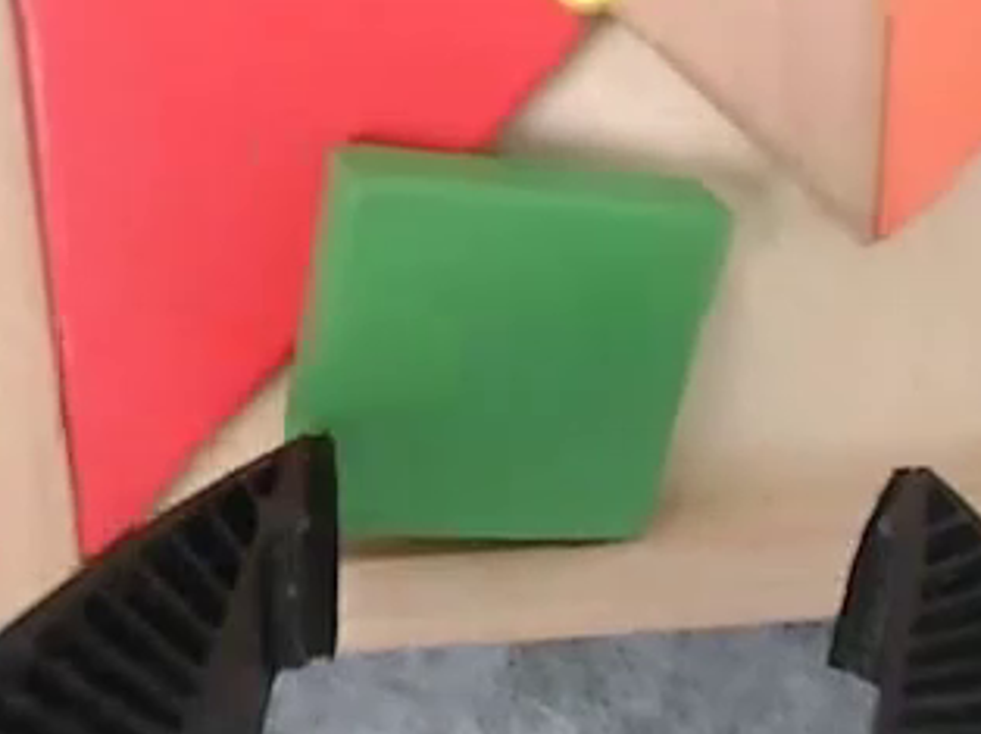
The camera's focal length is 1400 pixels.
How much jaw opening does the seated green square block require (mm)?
36 mm
